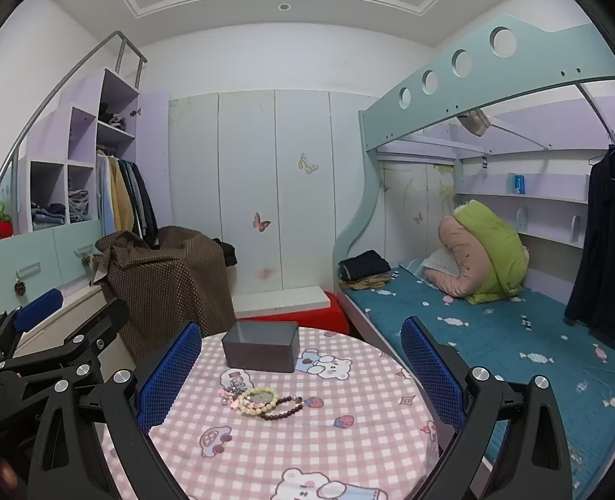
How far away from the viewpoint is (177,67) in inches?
54.11

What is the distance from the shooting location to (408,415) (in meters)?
0.309

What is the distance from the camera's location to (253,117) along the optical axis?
157.2 cm

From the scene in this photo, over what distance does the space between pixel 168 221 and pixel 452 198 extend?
2289 mm

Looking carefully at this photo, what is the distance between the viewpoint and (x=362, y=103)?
1684mm

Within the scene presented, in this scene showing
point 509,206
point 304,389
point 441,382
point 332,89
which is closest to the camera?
point 441,382

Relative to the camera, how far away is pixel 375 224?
1.863m

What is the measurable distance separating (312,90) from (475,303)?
5.908 feet

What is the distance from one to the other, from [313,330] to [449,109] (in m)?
0.970

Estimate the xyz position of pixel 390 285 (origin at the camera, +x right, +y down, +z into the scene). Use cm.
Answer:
(56.4, 23.7, 163.1)

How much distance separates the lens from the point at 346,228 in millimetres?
1835

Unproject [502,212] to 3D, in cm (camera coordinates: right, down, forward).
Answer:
(144.3, -27.9, 142.8)

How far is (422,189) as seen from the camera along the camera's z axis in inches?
73.95

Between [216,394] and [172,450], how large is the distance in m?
0.152

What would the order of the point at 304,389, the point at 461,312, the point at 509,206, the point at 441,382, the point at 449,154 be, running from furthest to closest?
the point at 449,154
the point at 509,206
the point at 461,312
the point at 304,389
the point at 441,382

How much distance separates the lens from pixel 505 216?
1410 millimetres

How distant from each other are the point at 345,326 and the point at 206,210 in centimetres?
122.3

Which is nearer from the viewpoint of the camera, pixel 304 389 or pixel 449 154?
pixel 304 389

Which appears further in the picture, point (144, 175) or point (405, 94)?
point (144, 175)

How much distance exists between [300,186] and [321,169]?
193 millimetres

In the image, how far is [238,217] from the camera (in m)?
1.684

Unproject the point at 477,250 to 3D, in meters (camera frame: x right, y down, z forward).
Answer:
(0.998, -0.004, 1.232)

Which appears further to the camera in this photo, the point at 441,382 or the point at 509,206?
the point at 509,206
